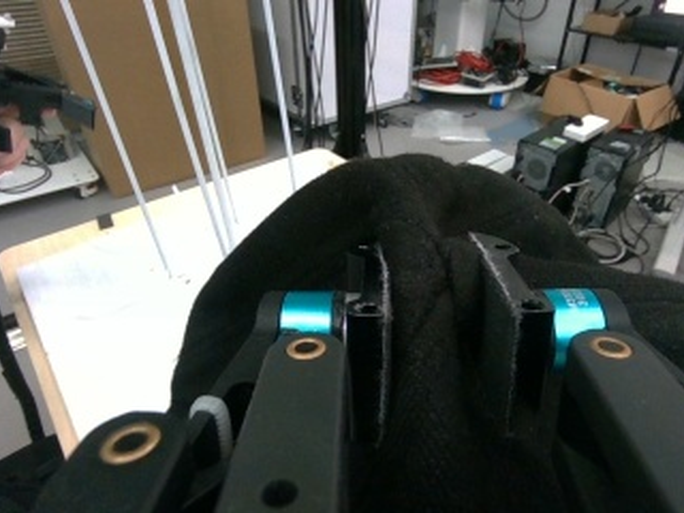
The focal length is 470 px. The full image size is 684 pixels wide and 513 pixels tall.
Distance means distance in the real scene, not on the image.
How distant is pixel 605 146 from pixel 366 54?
97.0 cm

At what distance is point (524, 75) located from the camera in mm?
3159

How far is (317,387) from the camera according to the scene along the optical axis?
2.40 inches

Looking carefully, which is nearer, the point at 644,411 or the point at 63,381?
the point at 644,411

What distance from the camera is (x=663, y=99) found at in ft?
7.937

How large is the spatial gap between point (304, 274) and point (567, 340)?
8.0 centimetres

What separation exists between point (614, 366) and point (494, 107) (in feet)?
10.725

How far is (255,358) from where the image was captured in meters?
0.075

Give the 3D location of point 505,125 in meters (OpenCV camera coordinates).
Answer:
(1.000, -0.803, 2.758)

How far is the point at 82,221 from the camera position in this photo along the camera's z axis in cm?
197.4

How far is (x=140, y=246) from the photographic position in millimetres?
705

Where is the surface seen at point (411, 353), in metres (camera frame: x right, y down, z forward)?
(0.013, 0.018, 0.087)

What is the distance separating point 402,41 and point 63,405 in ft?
8.281

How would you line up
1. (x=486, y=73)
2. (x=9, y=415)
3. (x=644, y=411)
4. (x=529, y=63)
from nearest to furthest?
(x=644, y=411) → (x=9, y=415) → (x=486, y=73) → (x=529, y=63)

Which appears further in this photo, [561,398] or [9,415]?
[9,415]

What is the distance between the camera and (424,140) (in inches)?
102.61

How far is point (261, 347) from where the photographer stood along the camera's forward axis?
0.078 metres
